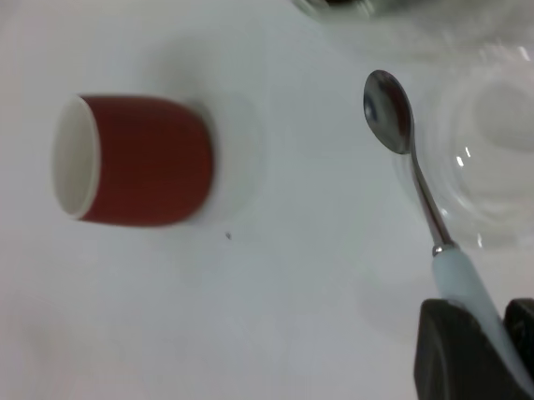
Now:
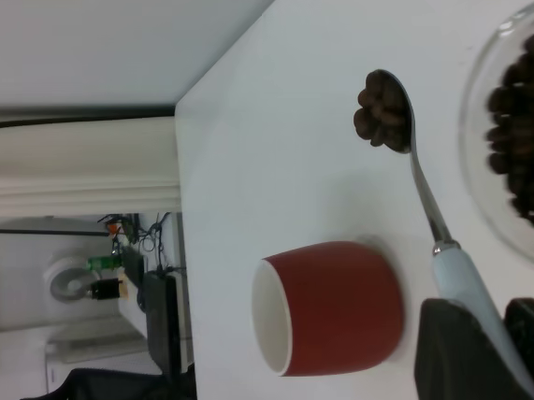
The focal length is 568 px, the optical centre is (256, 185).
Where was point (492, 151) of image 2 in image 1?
out of view
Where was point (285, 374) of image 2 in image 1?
[82, 218]
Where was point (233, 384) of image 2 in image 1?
[5, 293]
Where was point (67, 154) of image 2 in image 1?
out of view
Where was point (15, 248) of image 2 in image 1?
out of view
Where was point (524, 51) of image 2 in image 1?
out of view
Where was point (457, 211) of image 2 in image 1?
[279, 69]
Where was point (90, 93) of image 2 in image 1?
out of view
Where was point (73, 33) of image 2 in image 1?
out of view
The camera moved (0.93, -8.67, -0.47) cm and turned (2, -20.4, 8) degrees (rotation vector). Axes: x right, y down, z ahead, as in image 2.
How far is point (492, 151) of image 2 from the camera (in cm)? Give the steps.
Match in image 1: out of view, so can't triangulate
Estimated depth ≈ 21.7 cm
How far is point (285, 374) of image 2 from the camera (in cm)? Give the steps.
Match in image 1: (82, 218)
Lens distortion: small
Corrected for the turn = (82, 218) rotated by (-2, 20.4, -8) degrees = (296, 245)
Parallax in y = 245 - 374 = -129 px
Pixels from centre = 245 - 185 = 60 px
Depth = (focal length × move down - pixels from centre × move ahead) / parallax = (568 × (-8.67) - 60 × (-0.47)) / (-129) = (-4924.56 - (-28.2)) / (-129) = -4896.36 / (-129) = 38.0 cm
